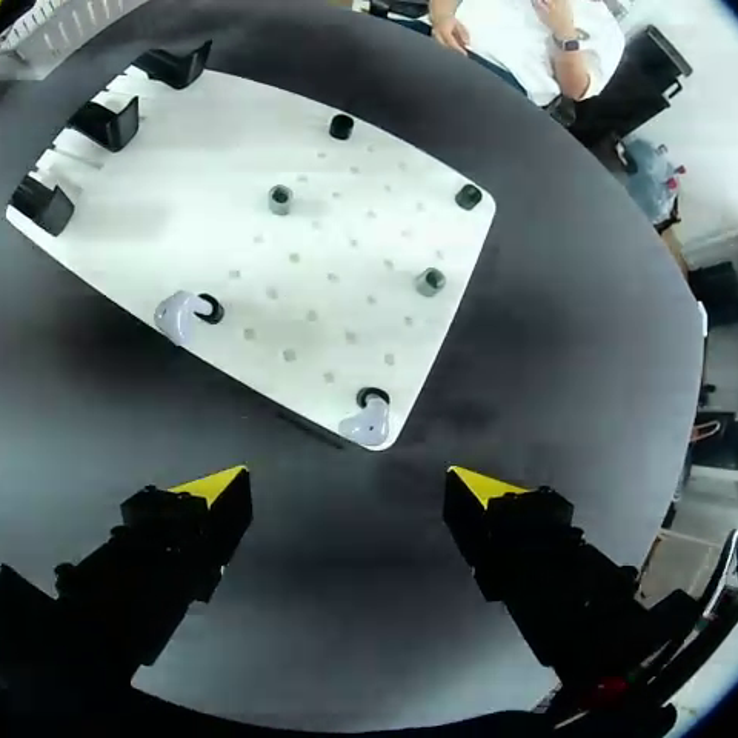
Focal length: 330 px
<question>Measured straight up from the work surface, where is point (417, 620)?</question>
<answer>0.0 inches</answer>
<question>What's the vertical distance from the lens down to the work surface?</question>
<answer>5.8 inches</answer>
